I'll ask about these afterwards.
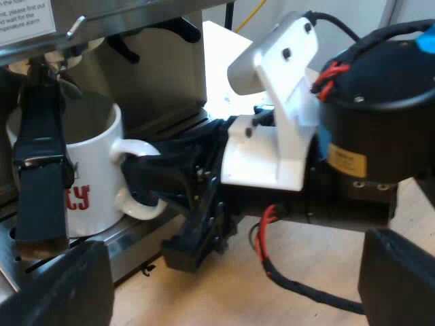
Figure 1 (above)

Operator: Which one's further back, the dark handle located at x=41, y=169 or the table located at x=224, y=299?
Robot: the table
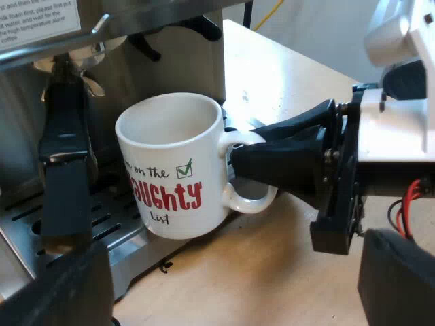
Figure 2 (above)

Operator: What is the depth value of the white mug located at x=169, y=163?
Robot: 11.1 in
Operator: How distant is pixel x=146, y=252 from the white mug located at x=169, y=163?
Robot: 4.2 in
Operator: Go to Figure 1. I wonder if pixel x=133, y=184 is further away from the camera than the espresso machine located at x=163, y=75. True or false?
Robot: false
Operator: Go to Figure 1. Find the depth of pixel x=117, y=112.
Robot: 12.7 in
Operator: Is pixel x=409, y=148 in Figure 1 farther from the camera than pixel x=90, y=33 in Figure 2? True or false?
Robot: false
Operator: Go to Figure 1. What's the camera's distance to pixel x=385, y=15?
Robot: 47.4 in
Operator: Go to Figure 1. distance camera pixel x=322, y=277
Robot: 15.9 in
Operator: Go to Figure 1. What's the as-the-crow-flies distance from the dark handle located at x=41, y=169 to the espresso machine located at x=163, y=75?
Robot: 10.5 in
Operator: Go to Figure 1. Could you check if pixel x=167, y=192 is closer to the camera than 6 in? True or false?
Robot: false
